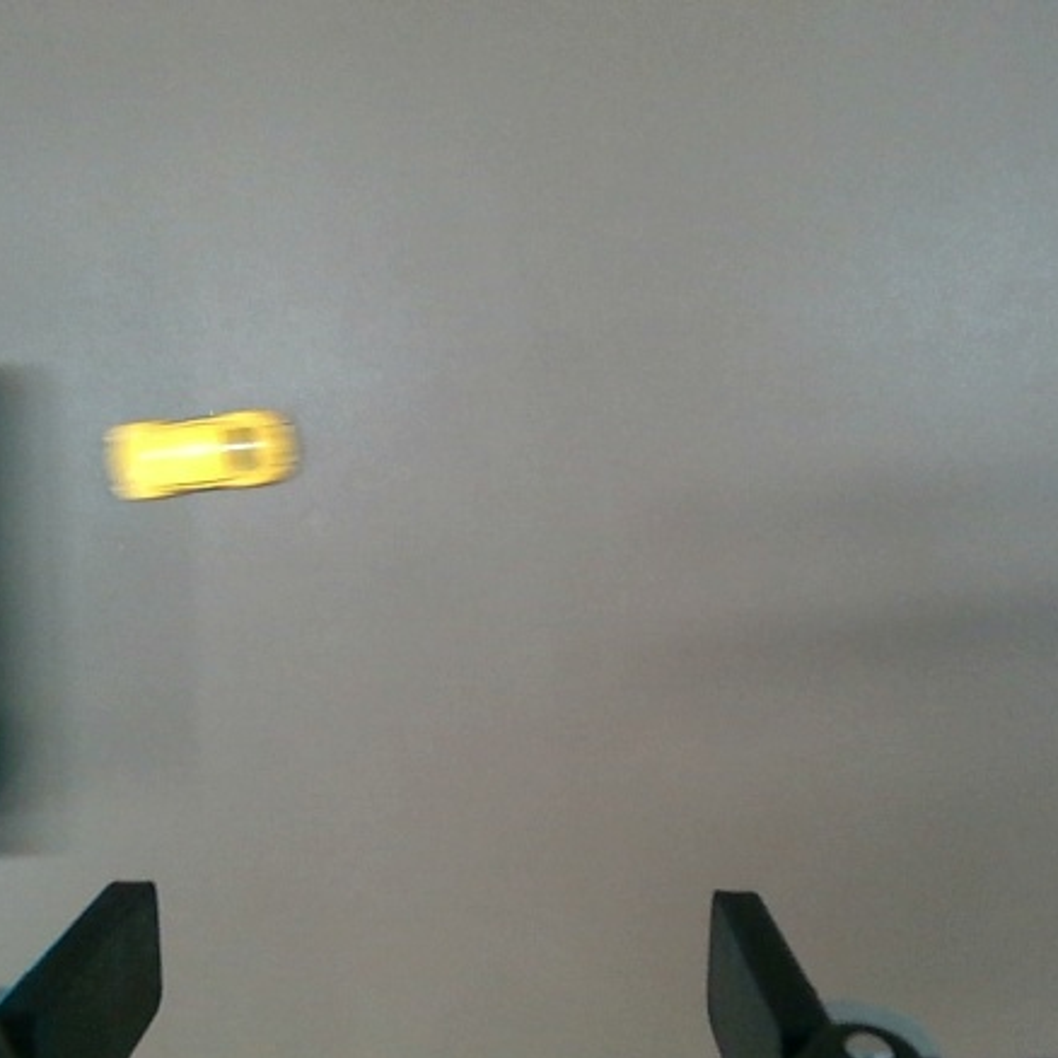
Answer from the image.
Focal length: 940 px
Along its longest axis, the yellow beetle car at <242, 448> measures 12.4 centimetres.
